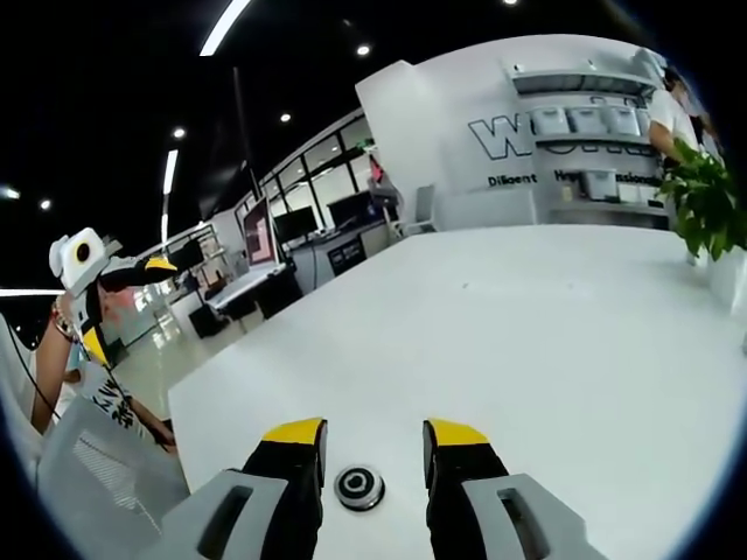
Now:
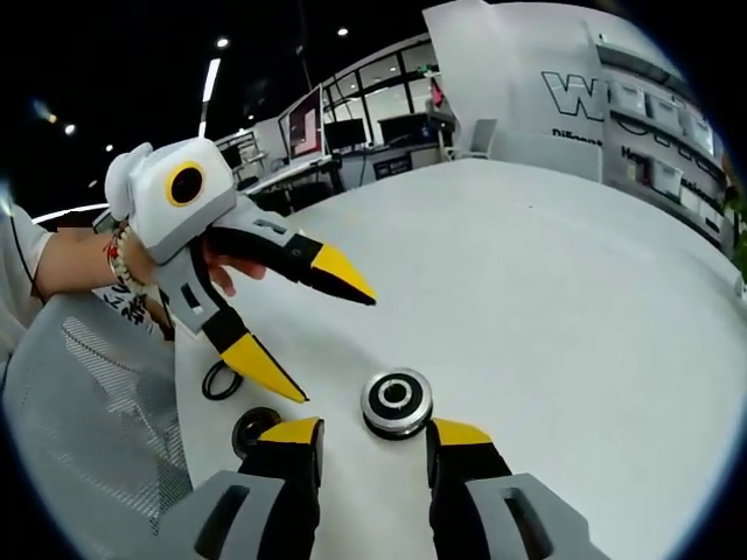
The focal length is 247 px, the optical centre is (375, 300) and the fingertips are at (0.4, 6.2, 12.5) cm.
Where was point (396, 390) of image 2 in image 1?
[356, 480]
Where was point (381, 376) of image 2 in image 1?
[346, 471]
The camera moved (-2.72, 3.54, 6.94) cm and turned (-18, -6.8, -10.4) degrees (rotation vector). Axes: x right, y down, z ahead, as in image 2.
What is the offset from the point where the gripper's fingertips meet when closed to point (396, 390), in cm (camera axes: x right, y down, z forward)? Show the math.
Same point in image 1: (356, 480)
Lens distortion: too large to triangulate
Estimated depth ≈ 13.6 cm
Right of the camera ≈ 1.2 cm
Down from the camera ≈ 5.2 cm
From the fingertips = (right, down, depth) - fingertips = (1.2, 5.2, 13.6) - (0.4, 6.2, 12.5) = (0.8, -1.0, 1.1) cm
Between the fingers? maybe
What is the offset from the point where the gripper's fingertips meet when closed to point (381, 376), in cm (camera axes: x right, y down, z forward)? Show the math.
Same point in image 1: (346, 471)
Lens distortion: too large to triangulate
Estimated depth ≈ 14.7 cm
Right of the camera = (x - centre x) * depth / focal length = (381 - 375) * 14.7 / 247 = 0.4 cm
Down from the camera = (y - centre y) * depth / focal length = (376 - 300) * 14.7 / 247 = 4.5 cm
From the fingertips = (right, down, depth) - fingertips = (0.4, 4.5, 14.7) - (0.4, 6.2, 12.5) = (0.0, -1.7, 2.2) cm
Between the fingers? no
